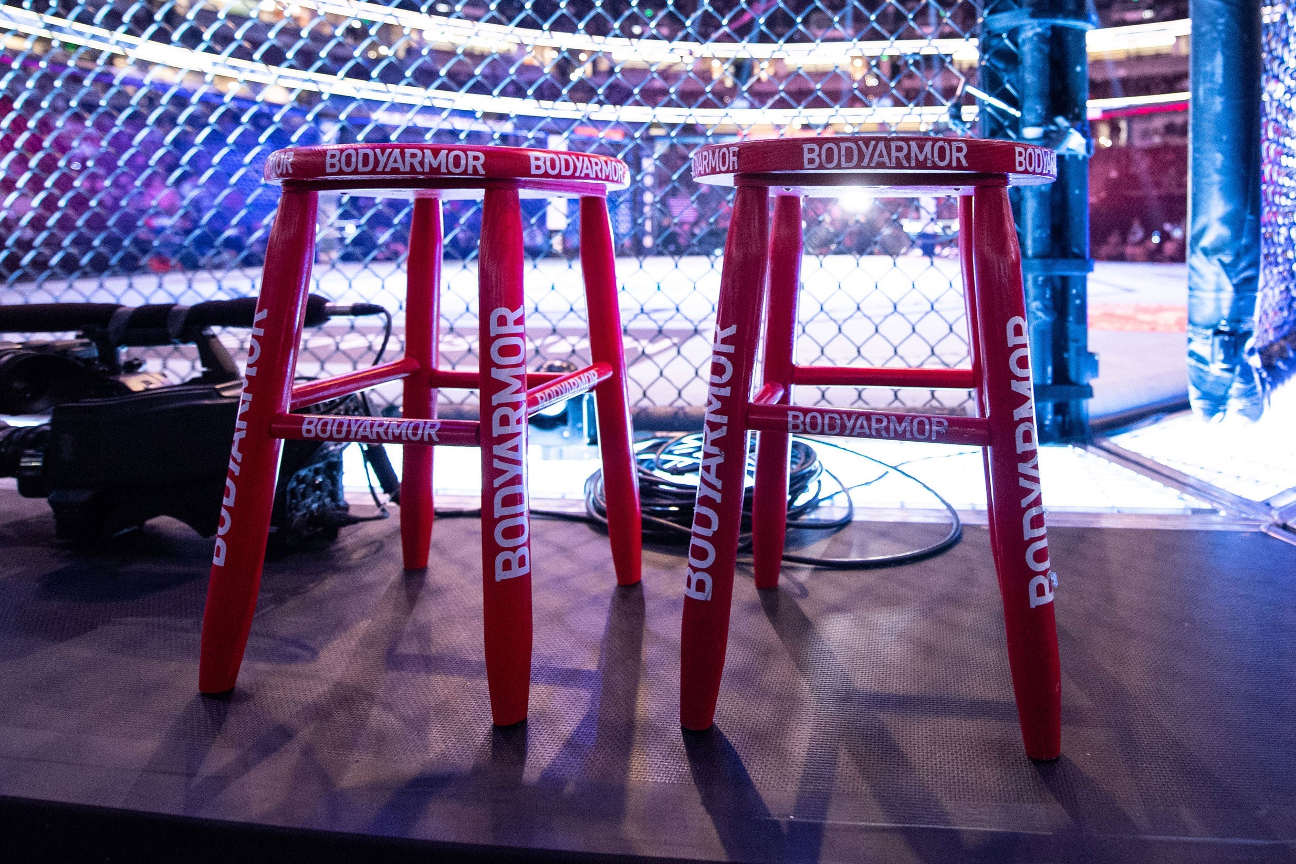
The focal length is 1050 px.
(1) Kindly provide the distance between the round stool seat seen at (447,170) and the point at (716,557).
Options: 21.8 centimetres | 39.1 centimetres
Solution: 39.1 centimetres
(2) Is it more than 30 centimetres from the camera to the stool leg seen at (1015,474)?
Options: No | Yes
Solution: Yes
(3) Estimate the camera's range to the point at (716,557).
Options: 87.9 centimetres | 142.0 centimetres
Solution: 87.9 centimetres
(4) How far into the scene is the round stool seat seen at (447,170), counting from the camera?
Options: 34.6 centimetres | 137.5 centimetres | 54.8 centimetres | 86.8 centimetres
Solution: 86.8 centimetres
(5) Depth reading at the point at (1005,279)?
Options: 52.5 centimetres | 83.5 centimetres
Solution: 83.5 centimetres
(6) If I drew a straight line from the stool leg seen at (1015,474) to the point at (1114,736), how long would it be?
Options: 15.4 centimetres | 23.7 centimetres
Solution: 23.7 centimetres
